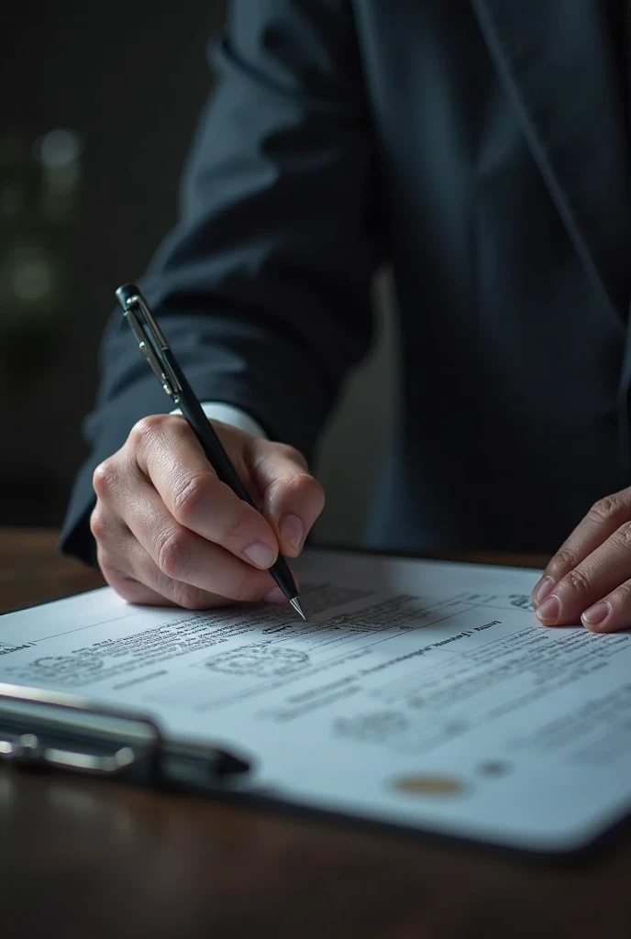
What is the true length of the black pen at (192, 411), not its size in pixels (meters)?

about 0.135 metres

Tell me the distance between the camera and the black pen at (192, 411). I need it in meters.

about 0.559 metres

